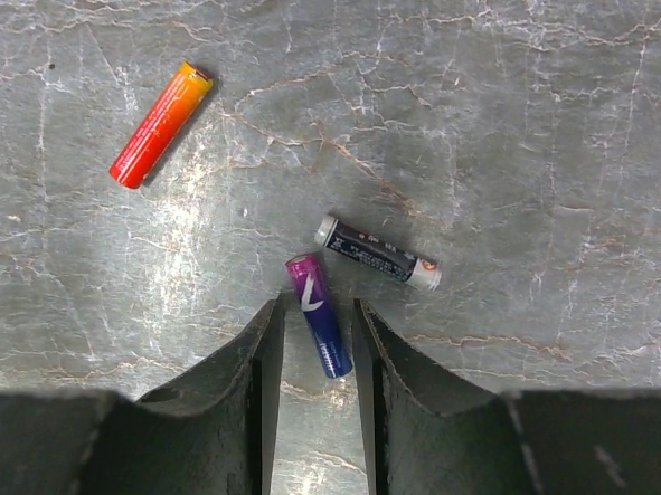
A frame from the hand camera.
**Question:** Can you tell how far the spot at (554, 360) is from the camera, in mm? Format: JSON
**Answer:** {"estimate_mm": 154}

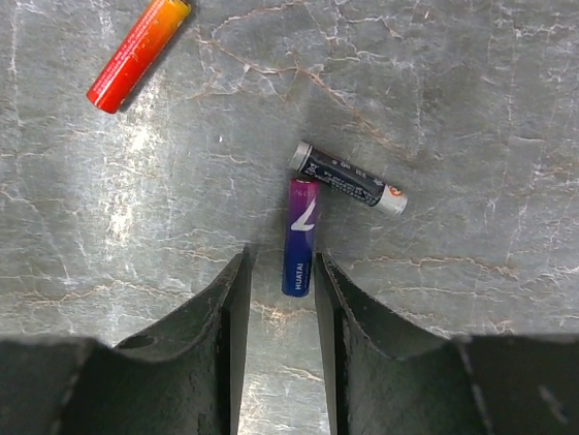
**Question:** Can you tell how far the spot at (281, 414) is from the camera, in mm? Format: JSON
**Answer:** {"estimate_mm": 174}

